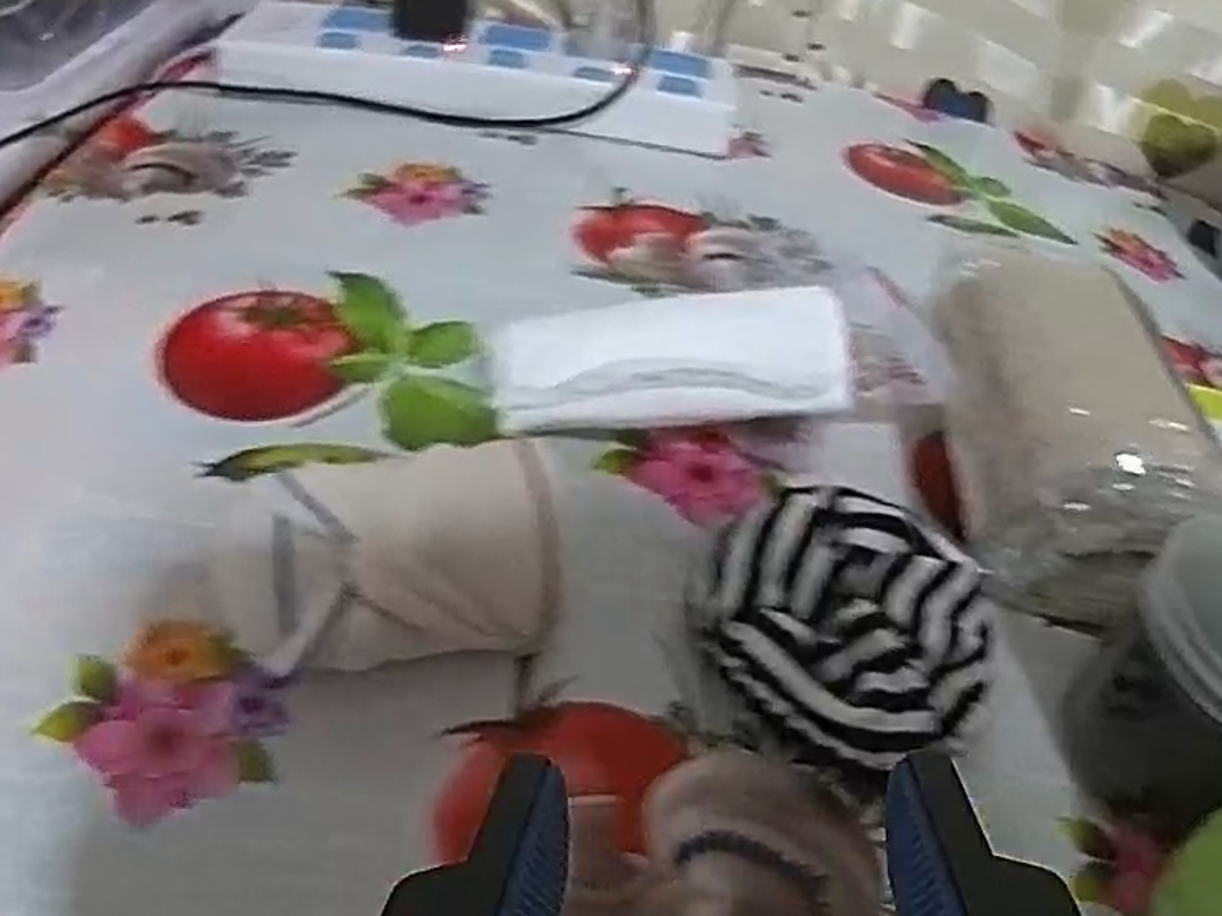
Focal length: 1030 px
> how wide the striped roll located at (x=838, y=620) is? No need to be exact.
approximately 0.08 m
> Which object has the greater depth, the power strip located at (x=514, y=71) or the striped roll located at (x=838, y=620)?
the power strip
